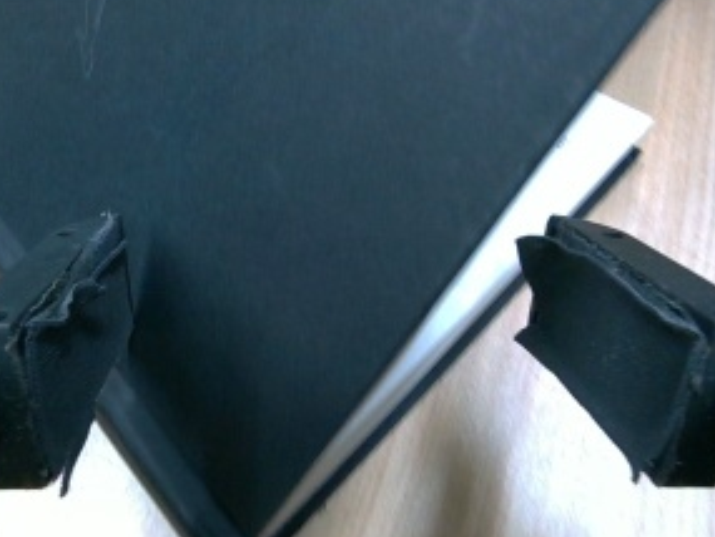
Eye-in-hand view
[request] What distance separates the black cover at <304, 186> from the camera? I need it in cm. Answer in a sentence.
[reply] From where the picture was taken, the black cover at <304, 186> is about 9.5 centimetres away.
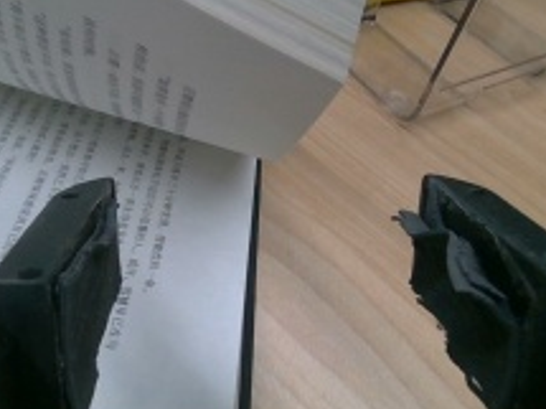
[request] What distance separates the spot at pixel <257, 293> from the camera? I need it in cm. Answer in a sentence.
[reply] From where the picture was taken, the spot at pixel <257, 293> is about 19.4 centimetres away.
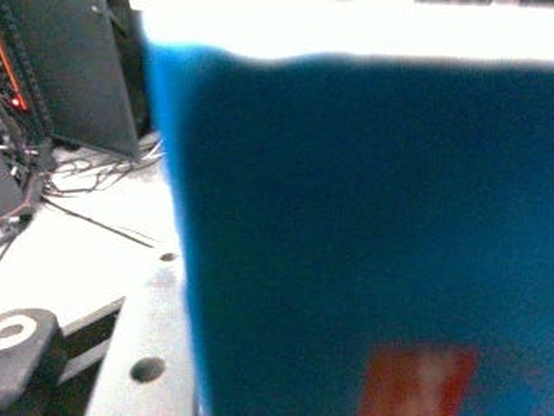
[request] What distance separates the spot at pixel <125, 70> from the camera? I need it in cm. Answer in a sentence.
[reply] From where the picture was taken, the spot at pixel <125, 70> is about 147.1 centimetres away.
